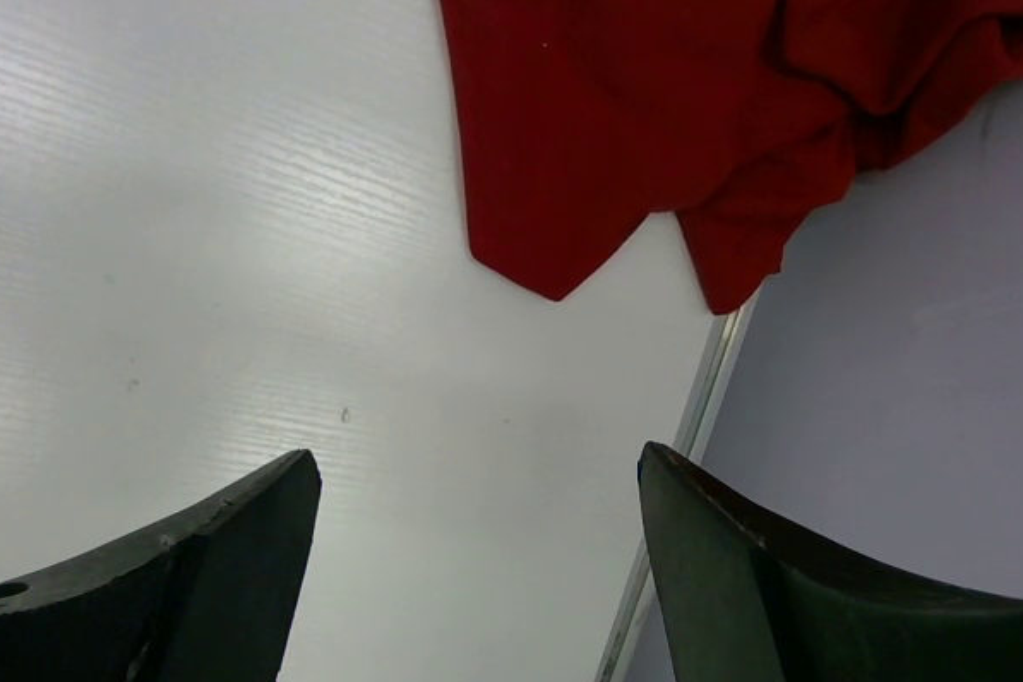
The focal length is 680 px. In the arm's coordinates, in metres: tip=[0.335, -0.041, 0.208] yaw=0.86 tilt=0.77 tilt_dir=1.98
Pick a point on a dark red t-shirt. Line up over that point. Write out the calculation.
Dark red t-shirt: pixel (670, 96)
Going straight down, the gripper lands at: (338, 345)
Error right in the picture ≈ 0.145 m
Error up in the picture ≈ 0.109 m
Picture right, in the arm's axes = (cos(yaw), sin(yaw)) = (cos(0.86), sin(0.86)) = (0.652, 0.758)
Picture up, in the arm's axes = (-sin(yaw), cos(yaw)) = (-0.758, 0.652)
Move = error right × picture right + error up × picture up = 0.145 × (0.652, 0.758) + 0.109 × (-0.758, 0.652) = (0.012, 0.181) m
Goal = tip + move = (0.335, -0.041) + (0.012, 0.181) = (0.347, 0.140) m
Length of the move = √(0.012² + 0.181²) = 0.181 m
Already lined up (within 0.02 m)? 0.181 ≥ 0.02, so no
